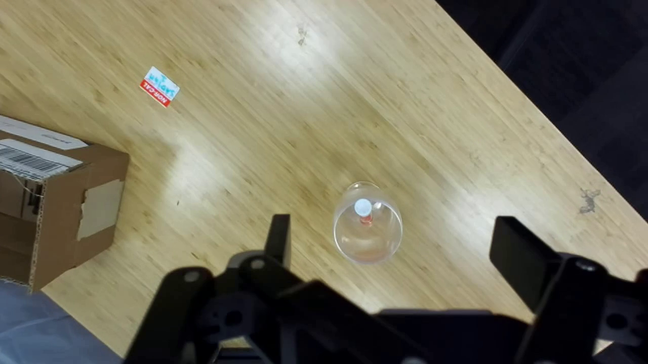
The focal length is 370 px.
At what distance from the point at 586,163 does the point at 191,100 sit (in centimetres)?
57.4

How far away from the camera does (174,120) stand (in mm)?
556

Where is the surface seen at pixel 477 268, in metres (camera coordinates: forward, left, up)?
(0.565, -0.233, -0.129)

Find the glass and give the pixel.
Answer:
(366, 249)

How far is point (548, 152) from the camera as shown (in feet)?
1.722

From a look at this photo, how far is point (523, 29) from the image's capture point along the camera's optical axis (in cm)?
119.8

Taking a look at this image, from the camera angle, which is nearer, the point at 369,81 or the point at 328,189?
the point at 369,81

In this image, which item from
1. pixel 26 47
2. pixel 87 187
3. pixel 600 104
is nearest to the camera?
pixel 87 187

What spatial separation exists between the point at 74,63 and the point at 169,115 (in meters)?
0.157

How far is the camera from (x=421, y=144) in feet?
1.755

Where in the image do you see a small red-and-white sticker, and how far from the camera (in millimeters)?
(160, 86), 546 millimeters

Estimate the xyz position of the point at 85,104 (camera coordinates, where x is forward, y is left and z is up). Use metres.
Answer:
(0.561, 0.359, 0.119)

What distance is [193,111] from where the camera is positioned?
0.551 m

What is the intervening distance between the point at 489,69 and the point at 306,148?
0.910 feet

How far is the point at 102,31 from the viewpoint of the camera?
535 millimetres

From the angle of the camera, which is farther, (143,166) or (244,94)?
(143,166)

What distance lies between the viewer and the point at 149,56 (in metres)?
0.538

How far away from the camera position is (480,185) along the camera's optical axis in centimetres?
54.0

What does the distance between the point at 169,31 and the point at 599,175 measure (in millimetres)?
644
